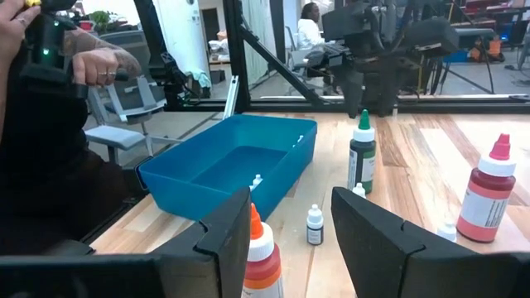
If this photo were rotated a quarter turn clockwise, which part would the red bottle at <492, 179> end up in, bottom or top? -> bottom
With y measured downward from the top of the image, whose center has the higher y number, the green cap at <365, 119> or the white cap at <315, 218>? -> the white cap
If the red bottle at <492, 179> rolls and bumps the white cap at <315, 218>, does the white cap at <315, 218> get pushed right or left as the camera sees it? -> left
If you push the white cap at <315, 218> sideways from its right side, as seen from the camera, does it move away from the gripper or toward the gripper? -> toward the gripper
